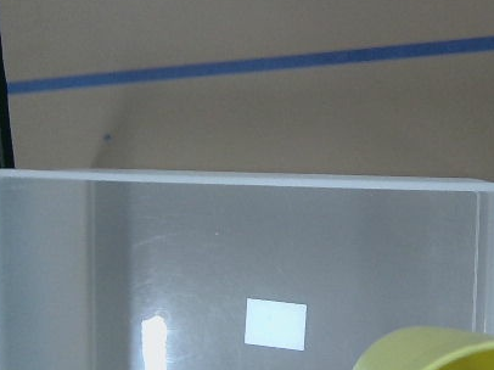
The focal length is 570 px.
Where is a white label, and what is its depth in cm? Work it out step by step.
Location: (273, 321)
Opposite edges: (246, 321), (304, 327)
Span in pixels = √((304 - 246)² + (327 - 321)²) = 58 px
Real span ≈ 4.4 cm
Depth = focal length × real span / span in pixels = 570 × 4.4 / 58 = 43.2 cm
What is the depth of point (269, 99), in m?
0.410
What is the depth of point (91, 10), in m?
0.425
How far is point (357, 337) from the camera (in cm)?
41.2
